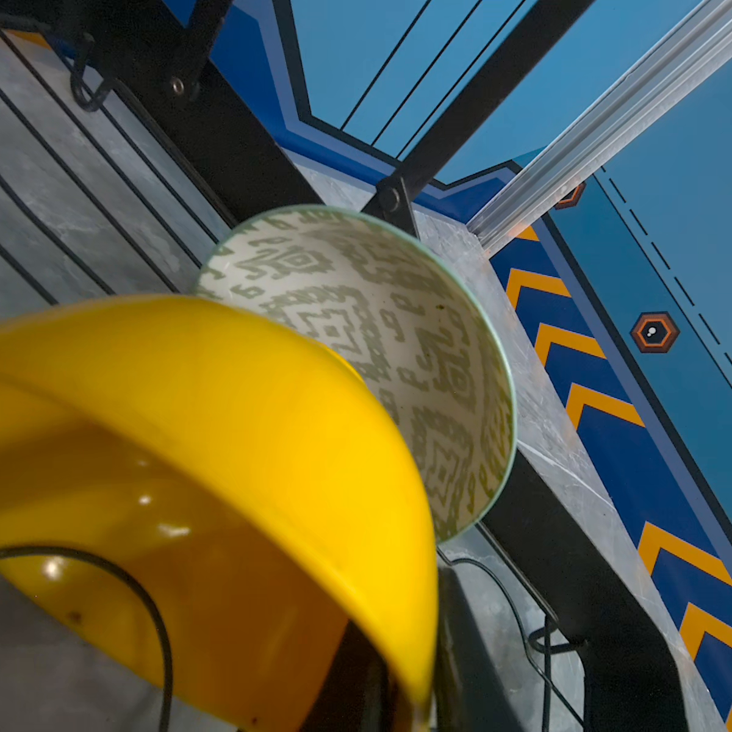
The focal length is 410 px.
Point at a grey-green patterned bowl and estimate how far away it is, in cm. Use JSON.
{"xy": [321, 268], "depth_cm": 14.4}
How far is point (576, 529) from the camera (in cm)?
21.0
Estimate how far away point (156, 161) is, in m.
0.216
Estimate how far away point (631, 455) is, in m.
0.479
